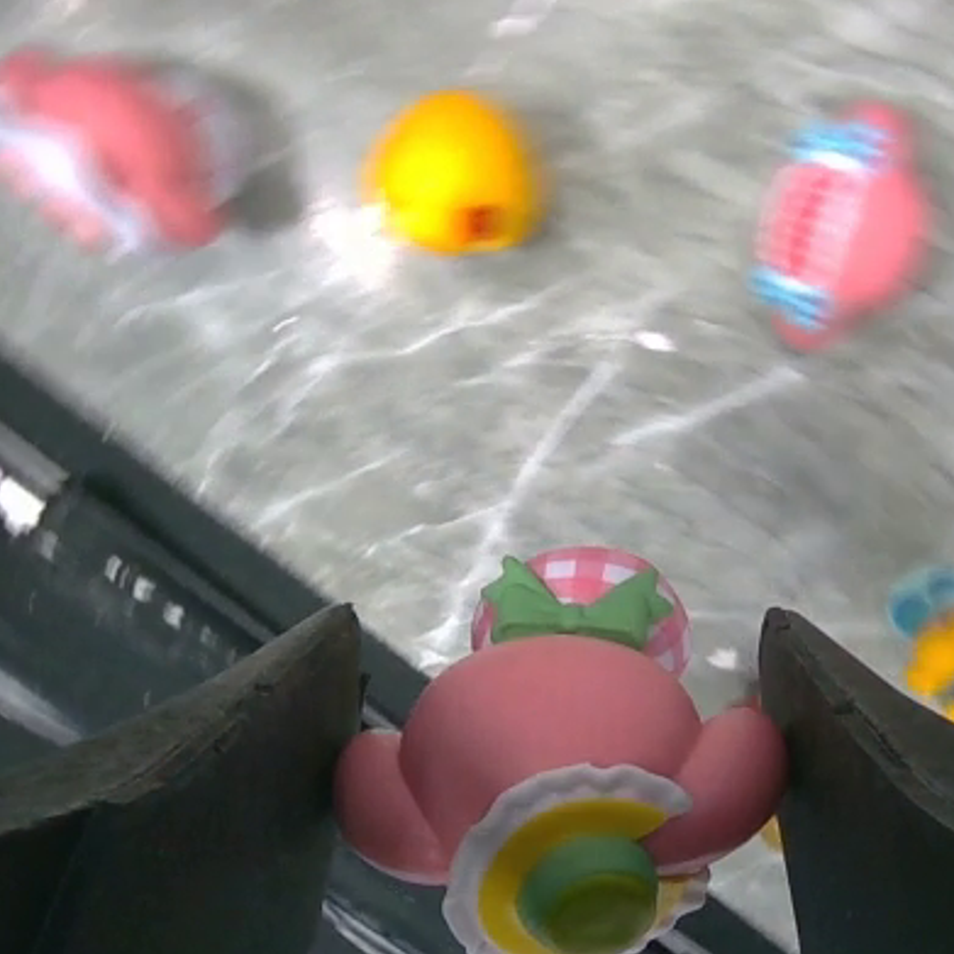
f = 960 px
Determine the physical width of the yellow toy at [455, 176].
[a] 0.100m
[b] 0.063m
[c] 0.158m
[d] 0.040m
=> [d]
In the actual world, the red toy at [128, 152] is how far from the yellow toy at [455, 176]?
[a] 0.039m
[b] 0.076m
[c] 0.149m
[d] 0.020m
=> [b]
